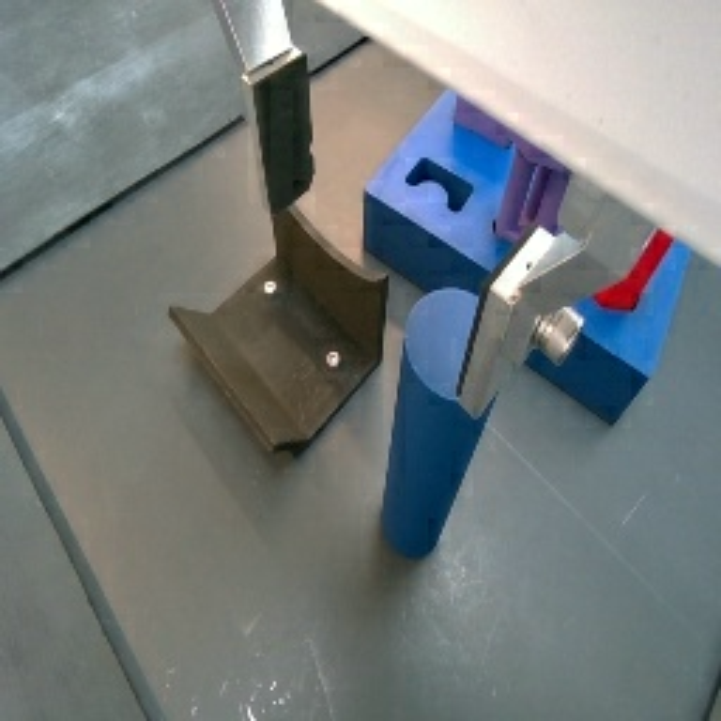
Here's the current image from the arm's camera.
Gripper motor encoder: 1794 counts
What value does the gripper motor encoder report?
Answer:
The gripper motor encoder reports 1794 counts.
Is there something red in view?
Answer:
Yes, on the right side.
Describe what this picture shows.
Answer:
A robot gripper's two fingers reach over a grey surface holding an upright blue cylinder, a dark cradle-like bracket and a blue block with a cutout and purple parts.
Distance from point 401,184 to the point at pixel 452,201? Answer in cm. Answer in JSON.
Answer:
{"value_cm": 5.1}
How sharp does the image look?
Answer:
It is a little soft and grainy, but the main objects are clear enough to make out.
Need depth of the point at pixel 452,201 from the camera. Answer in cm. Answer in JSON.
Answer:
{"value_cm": 37.9}
